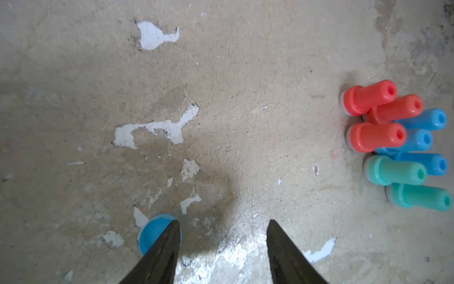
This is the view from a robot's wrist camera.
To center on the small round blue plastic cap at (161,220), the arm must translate left.
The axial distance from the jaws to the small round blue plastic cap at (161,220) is 0.9cm.
